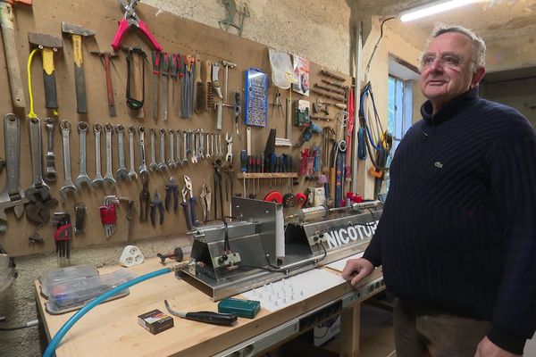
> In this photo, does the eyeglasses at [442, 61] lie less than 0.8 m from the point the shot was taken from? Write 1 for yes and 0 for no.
0
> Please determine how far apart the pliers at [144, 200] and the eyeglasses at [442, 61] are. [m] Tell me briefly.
Around 1.18 m, point to point.
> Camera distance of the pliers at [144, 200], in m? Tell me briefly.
1.49 m.
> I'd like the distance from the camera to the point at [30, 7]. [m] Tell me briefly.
Around 1.22 m.
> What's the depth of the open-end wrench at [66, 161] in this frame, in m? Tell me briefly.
About 1.29 m from the camera.
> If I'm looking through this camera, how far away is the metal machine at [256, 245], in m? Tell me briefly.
About 1.34 m from the camera.
